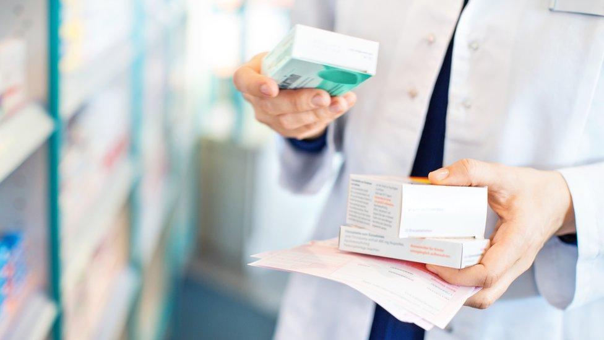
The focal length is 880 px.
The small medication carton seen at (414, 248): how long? ~4.1 inches.
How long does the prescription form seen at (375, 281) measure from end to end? ~6.0 inches.
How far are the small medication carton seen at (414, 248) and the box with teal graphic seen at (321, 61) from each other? ~6.0 inches.
